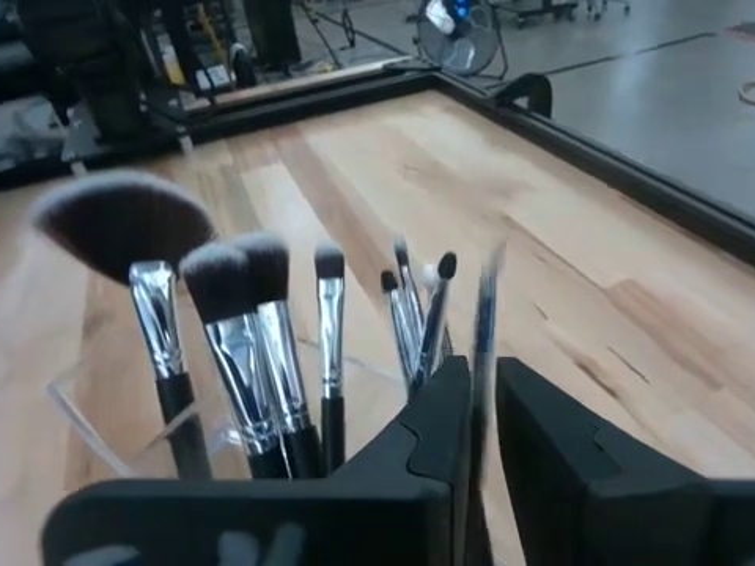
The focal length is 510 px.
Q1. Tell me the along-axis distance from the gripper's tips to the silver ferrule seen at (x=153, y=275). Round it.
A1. 9 centimetres along the approach axis.

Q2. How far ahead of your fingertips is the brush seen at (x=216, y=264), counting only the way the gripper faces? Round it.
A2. Approx. 7 centimetres.

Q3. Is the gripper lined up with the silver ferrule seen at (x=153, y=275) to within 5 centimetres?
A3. Nope.

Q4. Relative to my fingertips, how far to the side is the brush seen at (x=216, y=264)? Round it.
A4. Approximately 8 centimetres left.

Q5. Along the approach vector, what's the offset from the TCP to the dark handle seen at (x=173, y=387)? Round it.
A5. Something like 8 centimetres.

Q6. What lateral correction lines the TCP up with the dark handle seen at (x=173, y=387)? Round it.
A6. It comes to 11 centimetres left.

